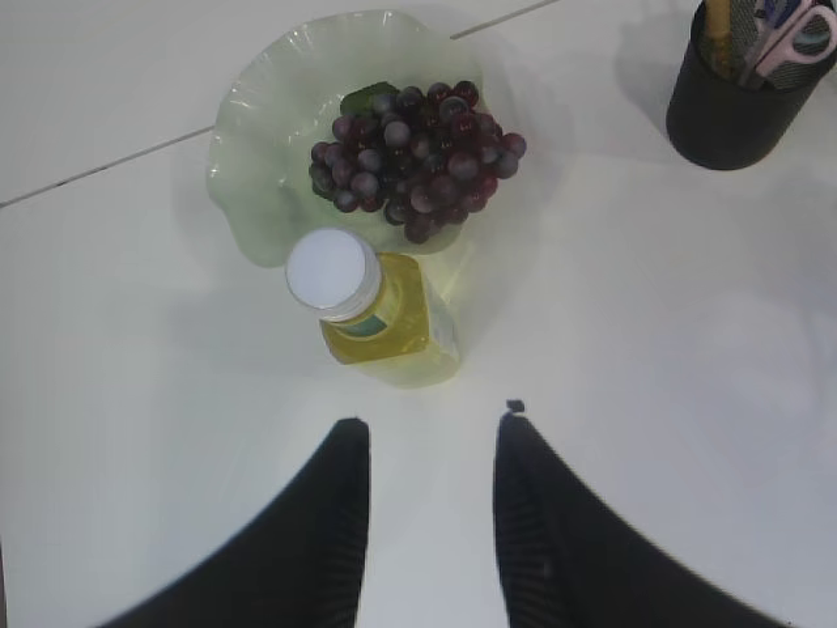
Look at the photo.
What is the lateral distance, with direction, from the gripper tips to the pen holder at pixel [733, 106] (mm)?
right: 183 millimeters
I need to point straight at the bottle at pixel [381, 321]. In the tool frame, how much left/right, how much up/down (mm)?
left: 23 millimeters; down: 53 millimeters
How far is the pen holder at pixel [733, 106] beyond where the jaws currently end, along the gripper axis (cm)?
around 31 centimeters
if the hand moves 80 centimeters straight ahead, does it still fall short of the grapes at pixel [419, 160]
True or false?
false
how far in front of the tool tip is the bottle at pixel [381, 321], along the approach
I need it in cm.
around 20 centimeters
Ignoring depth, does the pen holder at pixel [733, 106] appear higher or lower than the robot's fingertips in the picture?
higher
